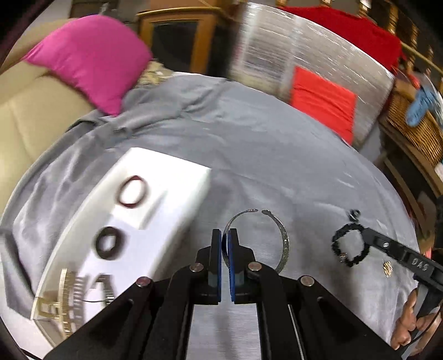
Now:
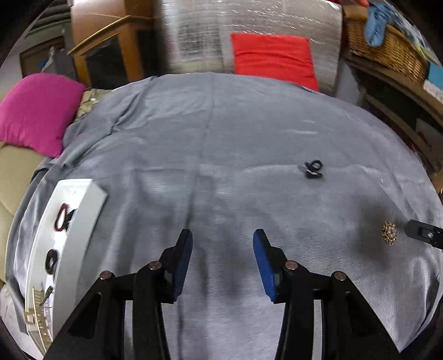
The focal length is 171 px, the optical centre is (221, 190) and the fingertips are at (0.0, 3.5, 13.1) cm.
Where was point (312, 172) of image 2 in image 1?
[353, 217]
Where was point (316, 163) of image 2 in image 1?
[356, 212]
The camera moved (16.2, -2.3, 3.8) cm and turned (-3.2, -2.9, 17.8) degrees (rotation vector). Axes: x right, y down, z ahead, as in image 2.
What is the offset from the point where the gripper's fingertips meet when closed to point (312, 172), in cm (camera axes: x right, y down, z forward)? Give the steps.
In image 1: (353, 217)
Lens distortion: too large to triangulate
Depth by eye ~ 23.7 cm
Right of the camera ~ 14.3 cm
Down from the camera ~ -2.8 cm
From the fingertips = (right, down, depth) - fingertips = (14.3, -2.8, 23.7) - (0.0, 3.5, 13.1) = (14.3, -6.3, 10.6) cm
Would closing now pinch that exact spot? no
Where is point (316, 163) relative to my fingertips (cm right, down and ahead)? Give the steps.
In image 1: (356, 212)
Lens distortion: too large to triangulate
Depth by eye ~ 24.5 cm
Right of the camera ~ 15.7 cm
Down from the camera ~ -4.3 cm
From the fingertips = (right, down, depth) - fingertips = (15.7, -4.3, 24.5) - (0.0, 3.5, 13.1) = (15.7, -7.8, 11.4) cm
Would closing now pinch that exact spot? no
